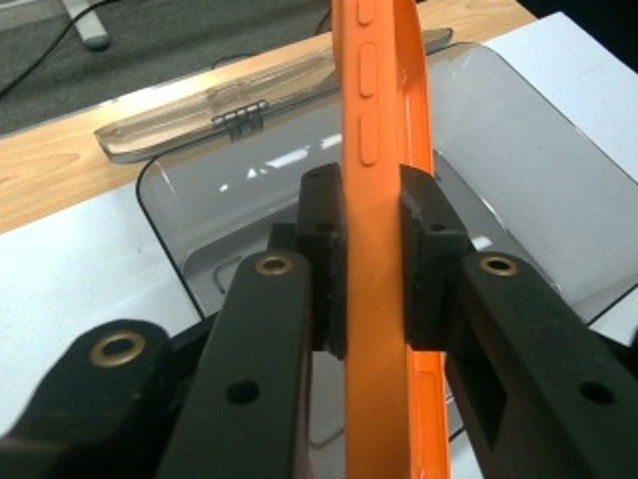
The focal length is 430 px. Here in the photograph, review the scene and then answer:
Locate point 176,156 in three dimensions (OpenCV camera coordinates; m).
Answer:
(-0.069, -0.040, 0.212)

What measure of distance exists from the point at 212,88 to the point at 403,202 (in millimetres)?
330

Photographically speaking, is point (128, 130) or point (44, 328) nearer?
point (44, 328)

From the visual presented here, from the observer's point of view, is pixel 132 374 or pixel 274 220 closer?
pixel 132 374

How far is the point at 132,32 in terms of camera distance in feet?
4.092

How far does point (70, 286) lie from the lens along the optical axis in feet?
0.881

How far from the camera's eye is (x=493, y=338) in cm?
6.5

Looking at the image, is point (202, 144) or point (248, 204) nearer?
point (202, 144)

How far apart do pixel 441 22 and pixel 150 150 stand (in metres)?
0.381

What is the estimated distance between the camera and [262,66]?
400 millimetres

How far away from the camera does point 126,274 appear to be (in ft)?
0.906

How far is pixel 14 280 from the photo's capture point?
267 millimetres

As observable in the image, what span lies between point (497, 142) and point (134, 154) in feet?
0.785

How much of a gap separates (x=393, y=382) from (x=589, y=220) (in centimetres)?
24.3

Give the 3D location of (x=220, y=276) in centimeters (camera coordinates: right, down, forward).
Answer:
(-6.3, 2.4, 27.9)

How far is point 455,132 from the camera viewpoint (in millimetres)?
341

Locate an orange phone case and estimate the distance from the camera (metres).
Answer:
[379,150], 0.098 metres

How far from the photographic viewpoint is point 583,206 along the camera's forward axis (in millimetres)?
266
